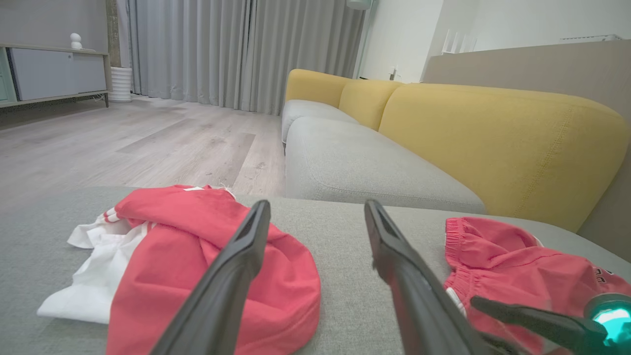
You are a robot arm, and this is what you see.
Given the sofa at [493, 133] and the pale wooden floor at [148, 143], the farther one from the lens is the pale wooden floor.
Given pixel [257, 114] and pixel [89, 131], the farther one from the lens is pixel [257, 114].
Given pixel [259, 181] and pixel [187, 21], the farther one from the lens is pixel [187, 21].
